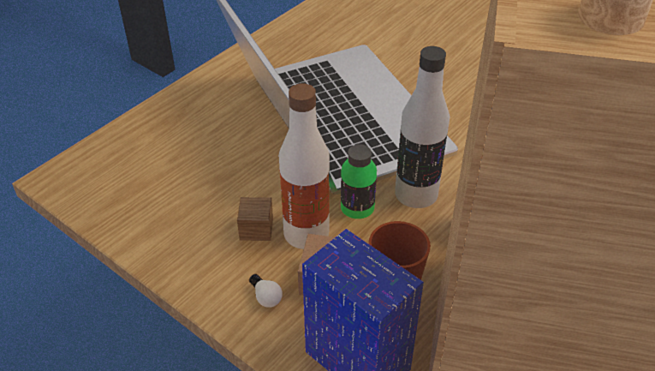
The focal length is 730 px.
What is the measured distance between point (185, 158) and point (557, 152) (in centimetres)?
69.2

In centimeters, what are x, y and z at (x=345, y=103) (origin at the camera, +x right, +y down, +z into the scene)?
(2.8, -12.8, 114.7)

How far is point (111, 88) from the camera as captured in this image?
221.8cm

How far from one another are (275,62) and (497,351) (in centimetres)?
73.3

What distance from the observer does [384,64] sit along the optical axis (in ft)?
4.02

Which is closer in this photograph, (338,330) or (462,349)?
(462,349)

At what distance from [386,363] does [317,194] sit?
230 mm

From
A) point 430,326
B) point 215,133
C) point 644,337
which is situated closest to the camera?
point 644,337

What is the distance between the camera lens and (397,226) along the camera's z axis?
2.742 ft

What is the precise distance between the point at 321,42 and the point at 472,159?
32.40 inches

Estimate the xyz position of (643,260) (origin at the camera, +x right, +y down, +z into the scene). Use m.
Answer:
(0.230, 0.054, 0.536)

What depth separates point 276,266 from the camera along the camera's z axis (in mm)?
930

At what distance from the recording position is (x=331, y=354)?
79.2 centimetres

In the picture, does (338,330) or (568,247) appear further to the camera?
(338,330)

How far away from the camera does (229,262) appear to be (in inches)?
36.80

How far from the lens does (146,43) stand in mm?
2200

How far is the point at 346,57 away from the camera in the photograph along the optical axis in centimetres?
123.6
